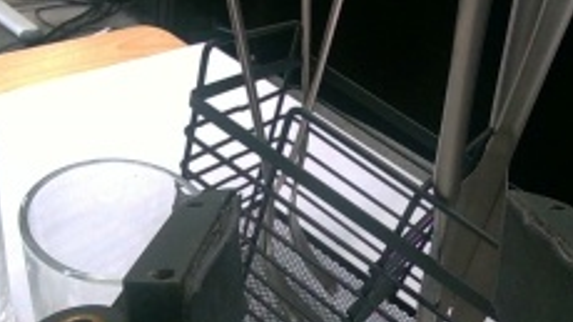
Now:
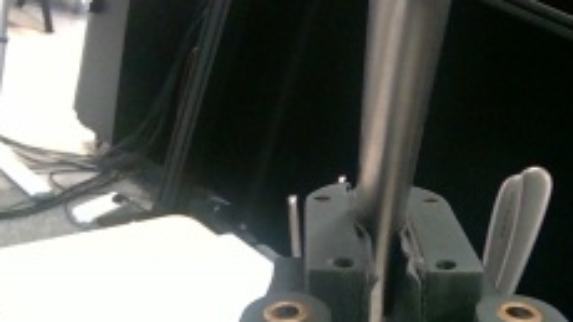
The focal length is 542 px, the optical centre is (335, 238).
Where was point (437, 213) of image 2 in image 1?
moved
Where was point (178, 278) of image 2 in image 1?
[138, 94]
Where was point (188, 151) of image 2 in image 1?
out of view
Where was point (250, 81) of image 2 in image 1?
out of view
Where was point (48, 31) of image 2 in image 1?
out of view
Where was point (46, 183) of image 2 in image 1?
[32, 21]
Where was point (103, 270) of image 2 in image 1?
[43, 89]
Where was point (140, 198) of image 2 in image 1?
hidden
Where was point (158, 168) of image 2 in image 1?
out of view
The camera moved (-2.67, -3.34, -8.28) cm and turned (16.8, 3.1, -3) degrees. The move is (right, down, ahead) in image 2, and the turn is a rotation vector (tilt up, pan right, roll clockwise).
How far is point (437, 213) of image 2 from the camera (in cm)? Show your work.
Same point in image 1: it moved, so can't triangulate
Depth ≈ 10.5 cm
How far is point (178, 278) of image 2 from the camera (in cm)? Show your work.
Same point in image 1: (138, 94)
Lens distortion: small
With the camera's turn undone = (138, 94) rotated by (-16.8, -3.1, 3) degrees = (115, 244)
Parallax in x = 115 − 178 = -63 px
Pixels from centre = 115 − 335 = -220 px
Depth = (focal length × move right − pixels from centre × move ahead) / parallax = (542 × (-2.67) − (-220) × (-8.28)) / (-63) = (-1447.14 − 1821.6) / (-63) = -3268.74 / (-63) = 51.9 cm
